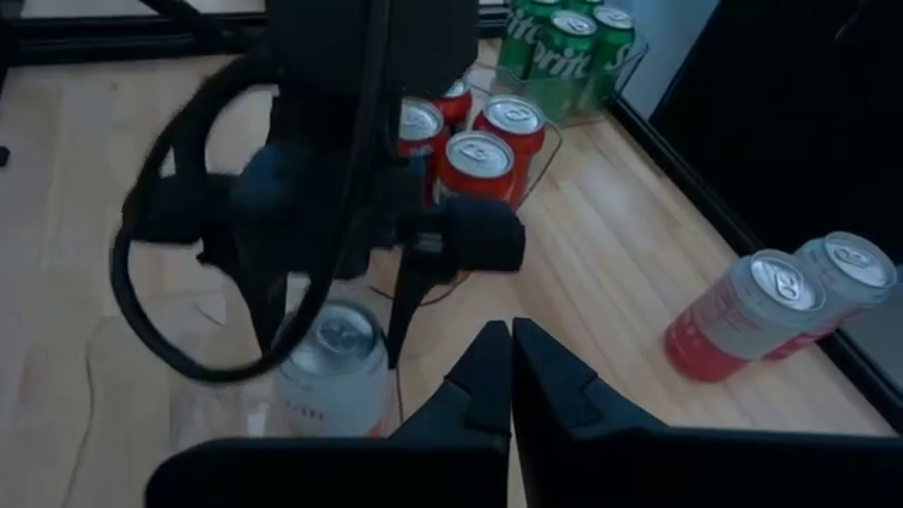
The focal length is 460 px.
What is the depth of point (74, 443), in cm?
31.0
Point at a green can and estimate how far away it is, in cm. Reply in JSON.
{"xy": [562, 55], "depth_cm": 53.6}
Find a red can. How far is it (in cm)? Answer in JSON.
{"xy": [474, 170], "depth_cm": 35.0}
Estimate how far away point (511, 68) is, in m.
0.629
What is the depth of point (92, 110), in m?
0.511
